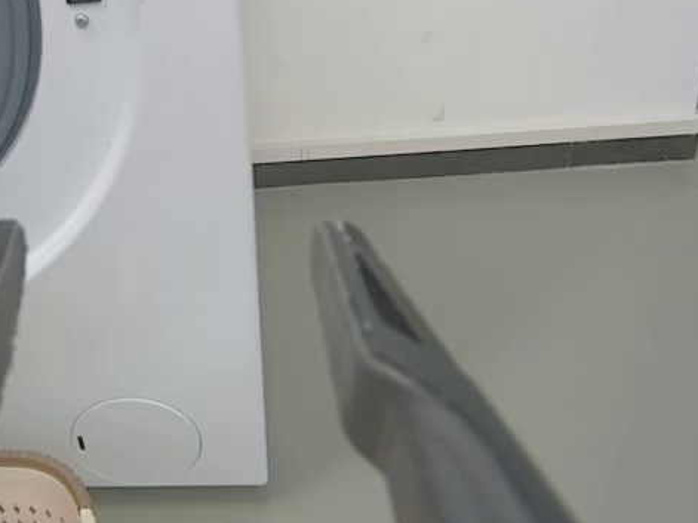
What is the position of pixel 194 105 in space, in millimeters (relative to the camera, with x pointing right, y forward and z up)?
(-98, 460, 99)

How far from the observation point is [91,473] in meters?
0.651

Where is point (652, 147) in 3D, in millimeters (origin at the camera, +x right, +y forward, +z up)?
(441, 1234, 174)

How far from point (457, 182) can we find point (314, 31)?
33.0 cm

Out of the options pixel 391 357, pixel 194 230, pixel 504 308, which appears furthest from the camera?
pixel 504 308

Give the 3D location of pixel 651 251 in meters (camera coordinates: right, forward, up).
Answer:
(0.373, 1.064, 0.016)

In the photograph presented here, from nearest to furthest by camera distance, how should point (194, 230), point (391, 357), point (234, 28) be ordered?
point (391, 357) → point (234, 28) → point (194, 230)

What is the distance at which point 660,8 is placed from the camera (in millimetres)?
1110

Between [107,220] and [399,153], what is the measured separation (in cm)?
72.4

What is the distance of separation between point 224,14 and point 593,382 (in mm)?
605

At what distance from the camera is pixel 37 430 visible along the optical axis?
0.613 m

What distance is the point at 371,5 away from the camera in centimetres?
103.6

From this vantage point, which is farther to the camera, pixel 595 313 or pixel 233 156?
pixel 595 313

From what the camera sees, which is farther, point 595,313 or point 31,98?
point 595,313

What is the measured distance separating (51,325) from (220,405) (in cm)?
15.8

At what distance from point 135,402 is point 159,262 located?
0.482ft

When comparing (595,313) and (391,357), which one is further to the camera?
(595,313)

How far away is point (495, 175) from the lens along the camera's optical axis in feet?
4.000

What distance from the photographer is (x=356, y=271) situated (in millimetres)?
104

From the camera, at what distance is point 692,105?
3.962 ft

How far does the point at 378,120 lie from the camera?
44.80 inches

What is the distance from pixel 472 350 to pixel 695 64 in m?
0.580

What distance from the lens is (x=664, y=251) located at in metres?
1.064
